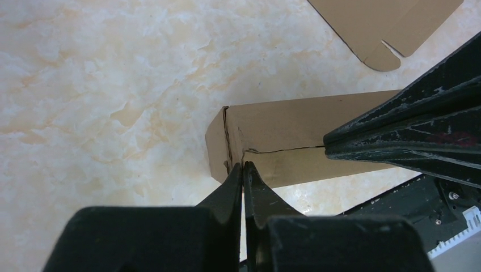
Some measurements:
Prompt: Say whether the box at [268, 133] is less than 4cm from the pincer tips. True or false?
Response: true

